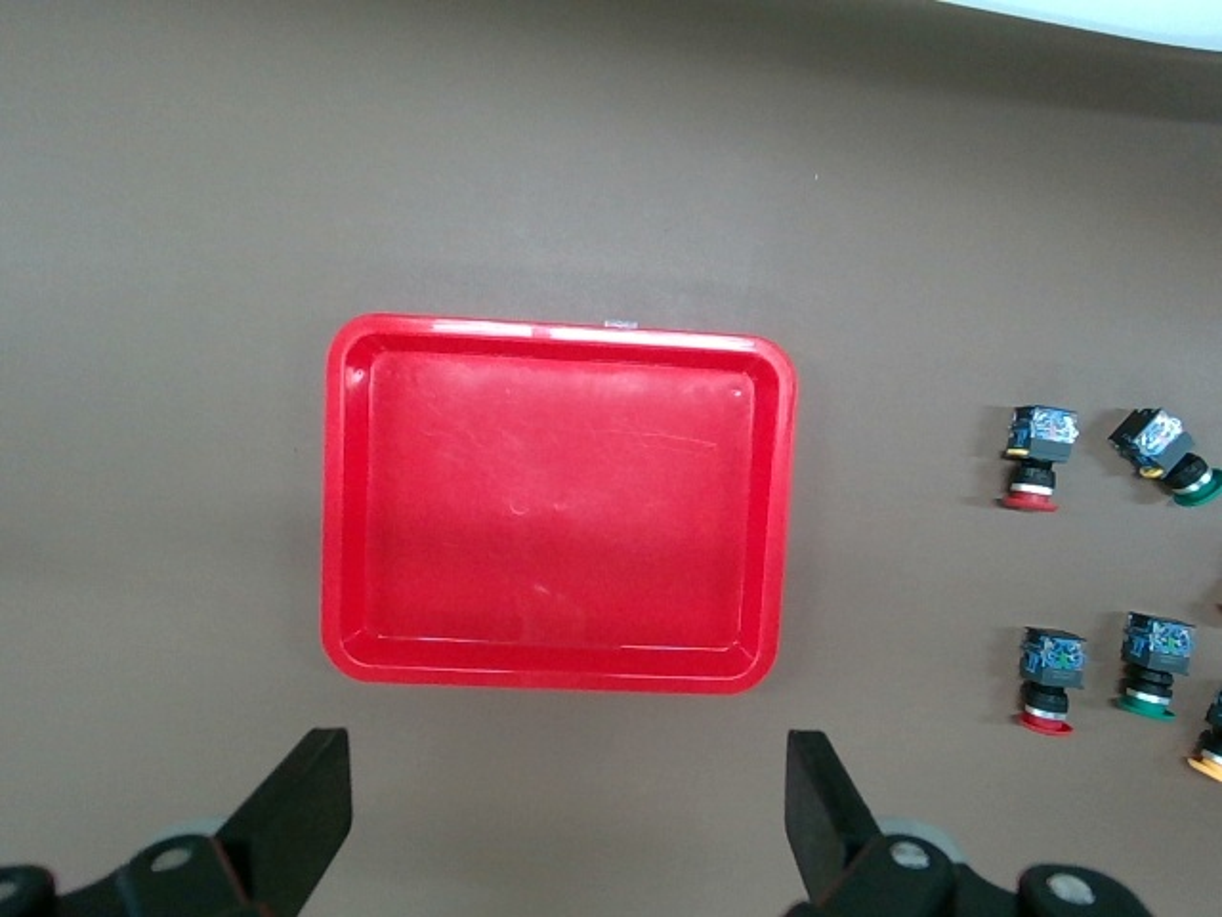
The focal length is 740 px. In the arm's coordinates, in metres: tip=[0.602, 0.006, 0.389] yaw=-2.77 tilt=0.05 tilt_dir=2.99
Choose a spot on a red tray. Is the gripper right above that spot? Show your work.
Red tray: at (558, 497)
Where the gripper would land: (579, 490)
Gap right in the image ≈ -0.016 m
Gap up in the image ≈ -0.006 m
Image right, in the arm's axes = (cos(yaw), sin(yaw)) = (cos(-2.77), sin(-2.77)) = (-0.932, -0.363)
Image up, in the arm's axes = (-sin(yaw), cos(yaw)) = (0.363, -0.932)
Move = gap right * image right + gap up * image up = -0.016 * (-0.932, -0.363) + (-0.006) * (0.363, -0.932) = (0.013, 0.011) m
New position = tip + move = (0.602, 0.006) + (0.013, 0.011) = (0.615, 0.017) m
Length of the move = sqrt(0.013^2 + 0.011^2) = 0.017 m
Lined up (within 0.02 m)? 0.017 < 0.02, so yes
